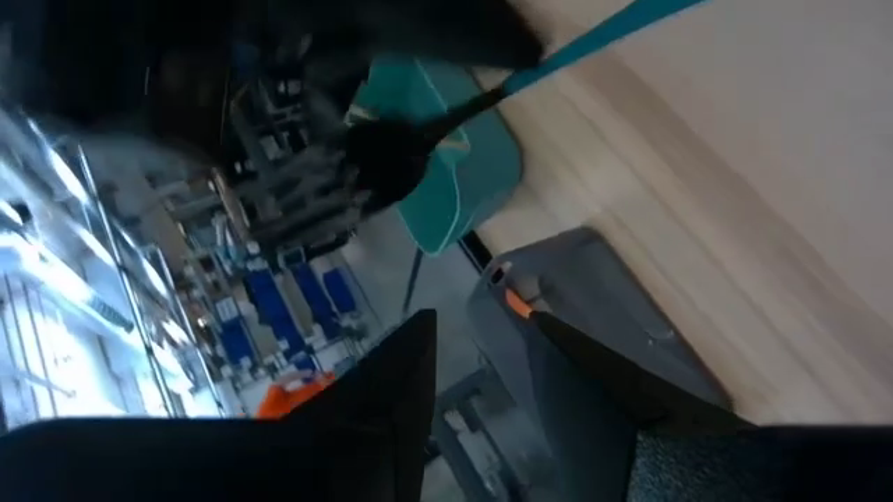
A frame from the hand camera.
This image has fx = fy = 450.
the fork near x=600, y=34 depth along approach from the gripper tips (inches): 2.1
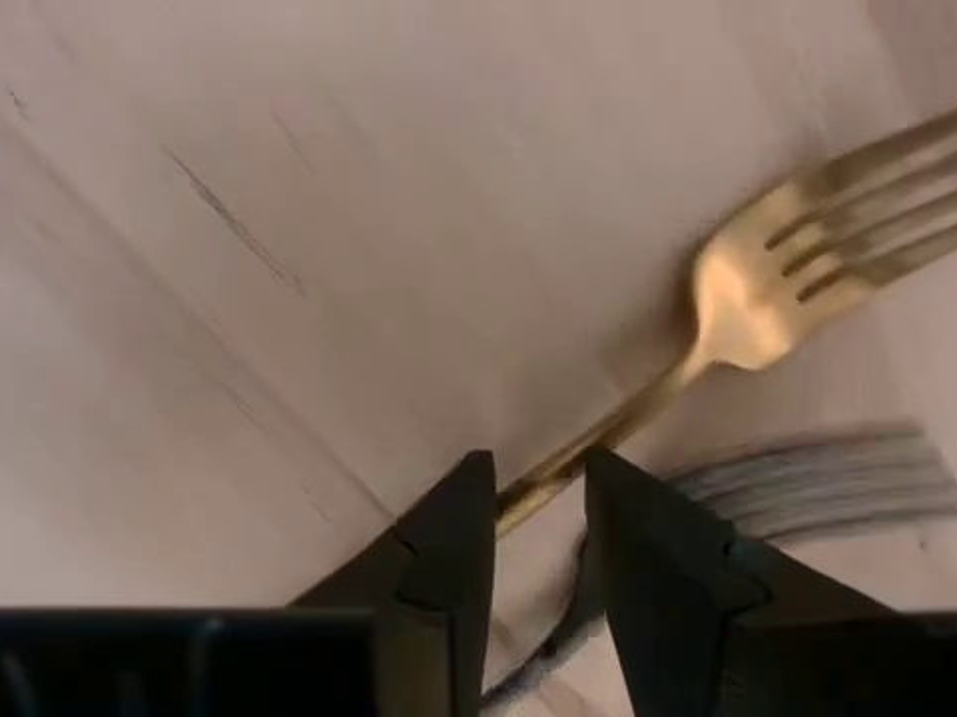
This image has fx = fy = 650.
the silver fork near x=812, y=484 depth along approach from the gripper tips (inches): 0.5
